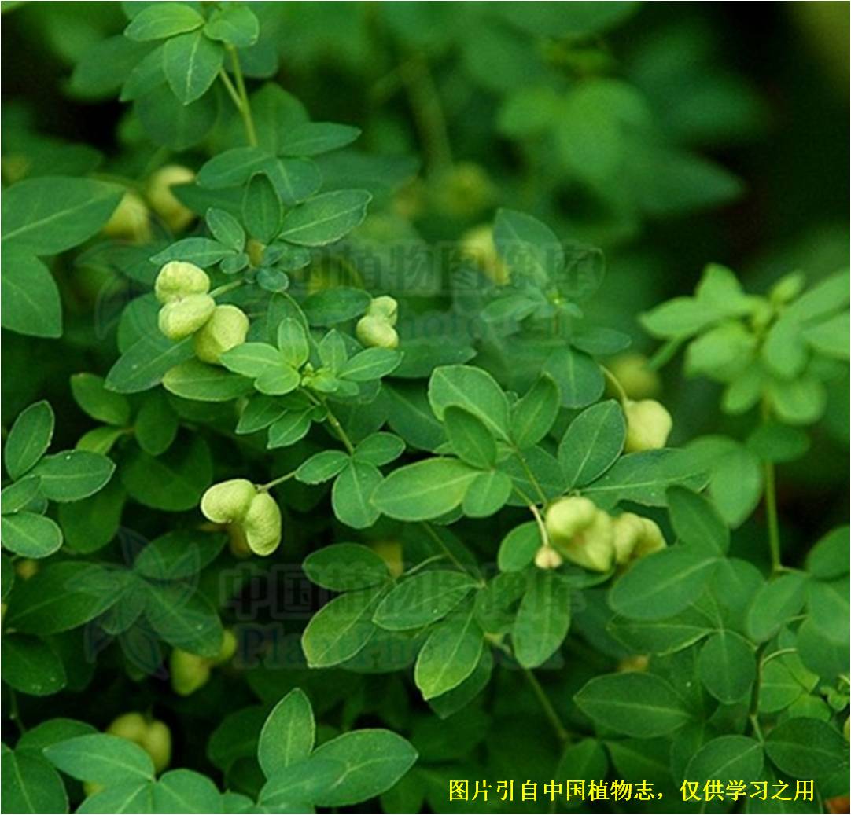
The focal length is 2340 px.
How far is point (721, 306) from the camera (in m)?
0.267
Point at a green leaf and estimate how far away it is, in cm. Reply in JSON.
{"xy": [633, 704], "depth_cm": 27.0}
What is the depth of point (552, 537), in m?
0.248
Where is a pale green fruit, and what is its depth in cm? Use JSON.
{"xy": [168, 197], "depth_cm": 32.0}
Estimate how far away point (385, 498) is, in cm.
24.9
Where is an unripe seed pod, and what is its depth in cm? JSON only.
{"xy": [262, 524], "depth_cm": 26.3}
